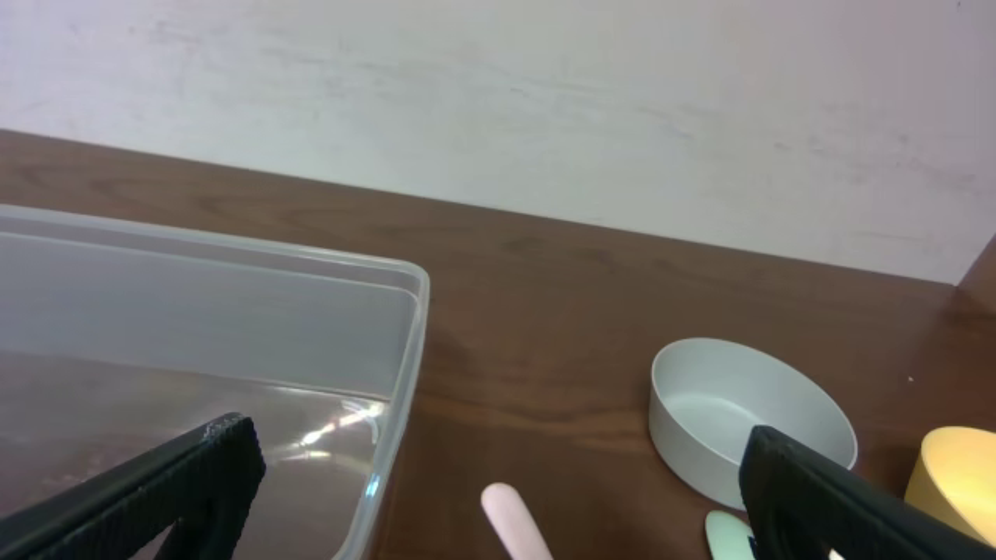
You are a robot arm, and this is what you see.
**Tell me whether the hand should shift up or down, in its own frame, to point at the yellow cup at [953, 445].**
down

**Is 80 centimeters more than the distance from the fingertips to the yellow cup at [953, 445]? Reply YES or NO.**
YES

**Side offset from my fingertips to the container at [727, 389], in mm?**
168 millimeters right

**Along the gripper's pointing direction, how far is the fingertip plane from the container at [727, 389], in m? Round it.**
0.23 meters

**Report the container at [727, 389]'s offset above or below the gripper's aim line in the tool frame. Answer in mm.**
153 millimeters down

